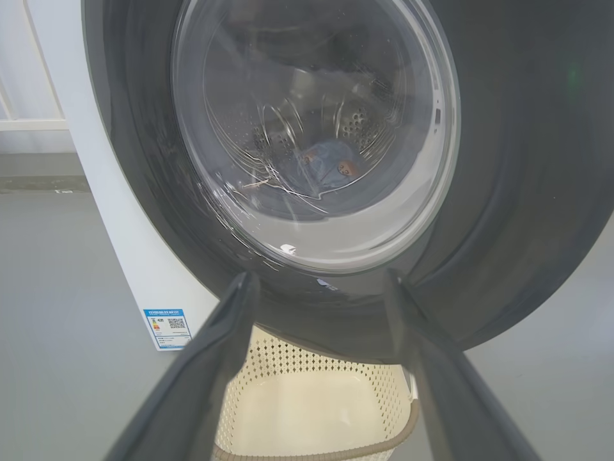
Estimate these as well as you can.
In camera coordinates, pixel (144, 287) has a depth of 51.3 cm.
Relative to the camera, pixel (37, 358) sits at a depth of 59.9 cm.
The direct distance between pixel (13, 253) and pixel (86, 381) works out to 50.9 cm.
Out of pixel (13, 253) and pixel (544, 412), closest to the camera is pixel (544, 412).
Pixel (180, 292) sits 51.9 cm from the camera.
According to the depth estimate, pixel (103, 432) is 49.2 cm from the camera.
